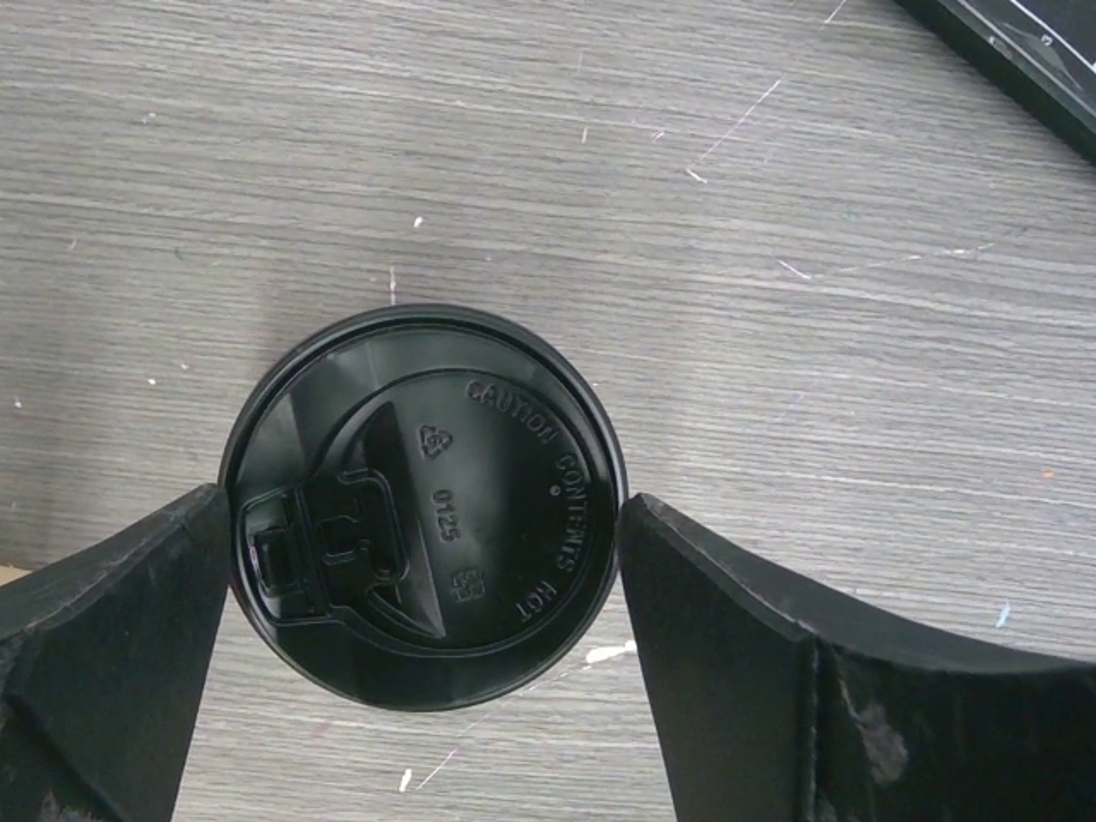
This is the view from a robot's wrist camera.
Width-wise, the black lid comes in at 7.8 centimetres.
The distance from the camera to the black lid comes out to 14.4 centimetres.
